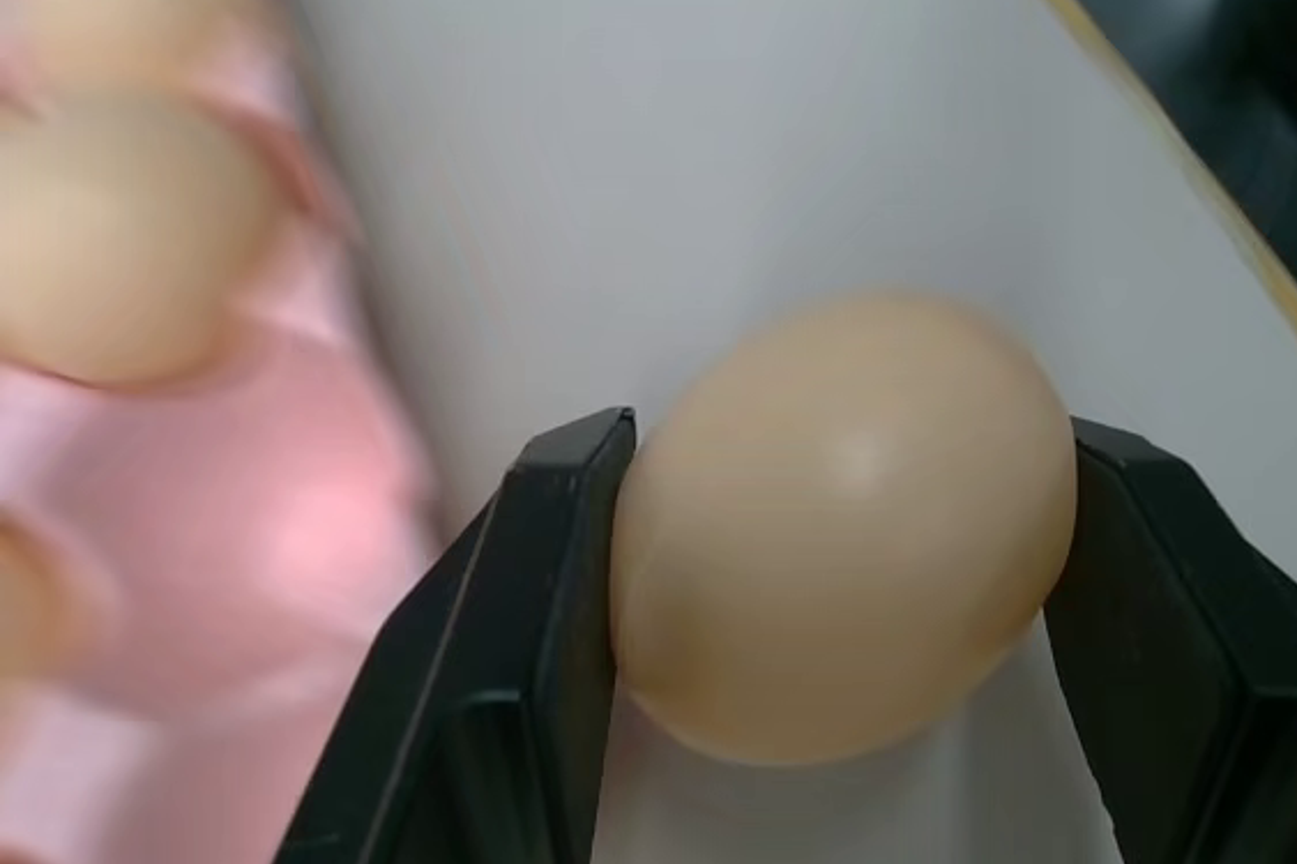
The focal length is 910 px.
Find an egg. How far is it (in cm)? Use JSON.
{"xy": [846, 510], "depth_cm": 7.5}
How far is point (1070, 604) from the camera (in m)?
0.09
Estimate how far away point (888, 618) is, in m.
0.07
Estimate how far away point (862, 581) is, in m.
0.07
